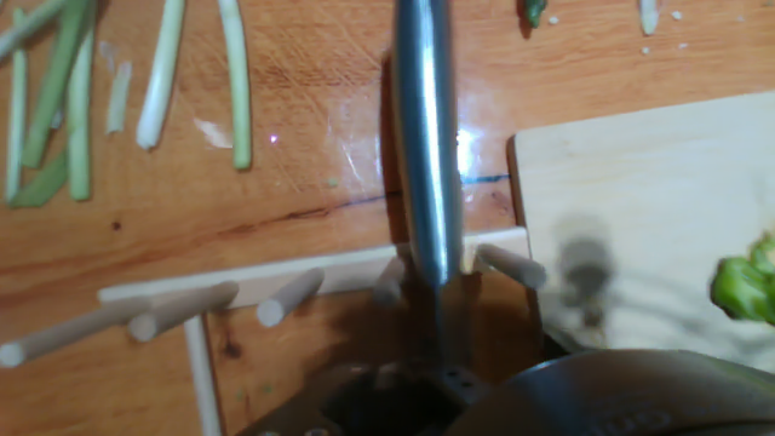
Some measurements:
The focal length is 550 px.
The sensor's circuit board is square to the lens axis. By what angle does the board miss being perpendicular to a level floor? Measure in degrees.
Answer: 88 degrees
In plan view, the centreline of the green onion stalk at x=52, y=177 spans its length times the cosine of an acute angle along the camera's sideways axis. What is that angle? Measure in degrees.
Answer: 43 degrees
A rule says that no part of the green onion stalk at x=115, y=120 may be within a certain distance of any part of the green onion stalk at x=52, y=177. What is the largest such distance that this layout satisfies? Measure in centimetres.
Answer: 2 cm
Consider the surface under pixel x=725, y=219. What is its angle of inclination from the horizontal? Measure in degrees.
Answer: 0 degrees
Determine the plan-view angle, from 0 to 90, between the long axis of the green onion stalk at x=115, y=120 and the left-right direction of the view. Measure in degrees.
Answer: 80 degrees
